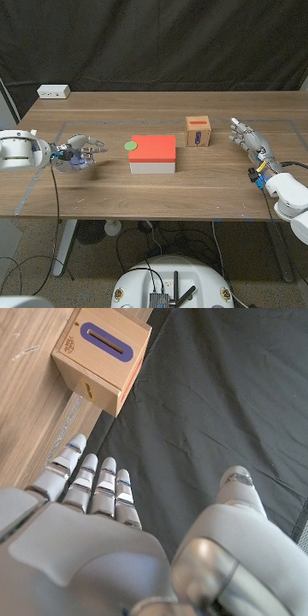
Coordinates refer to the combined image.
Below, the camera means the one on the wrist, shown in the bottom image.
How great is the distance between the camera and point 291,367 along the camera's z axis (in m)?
0.835

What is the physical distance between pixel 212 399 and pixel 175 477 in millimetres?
308

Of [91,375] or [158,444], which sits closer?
[91,375]

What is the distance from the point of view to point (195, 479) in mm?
716

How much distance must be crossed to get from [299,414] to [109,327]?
863 millimetres

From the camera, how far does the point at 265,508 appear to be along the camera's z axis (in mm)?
785

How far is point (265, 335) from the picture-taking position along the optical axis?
81.7cm

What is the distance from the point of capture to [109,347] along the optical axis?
0.745ft

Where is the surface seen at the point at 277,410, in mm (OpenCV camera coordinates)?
(464, -182, 818)

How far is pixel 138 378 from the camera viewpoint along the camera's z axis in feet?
2.245

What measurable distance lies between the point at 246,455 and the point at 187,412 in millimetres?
270

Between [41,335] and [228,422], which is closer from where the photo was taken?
[41,335]

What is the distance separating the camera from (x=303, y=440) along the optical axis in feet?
2.751

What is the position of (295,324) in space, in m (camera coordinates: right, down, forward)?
(0.532, -0.486, 0.841)

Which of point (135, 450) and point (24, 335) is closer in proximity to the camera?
point (24, 335)

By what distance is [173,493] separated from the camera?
2.270 feet

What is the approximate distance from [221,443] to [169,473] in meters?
0.222
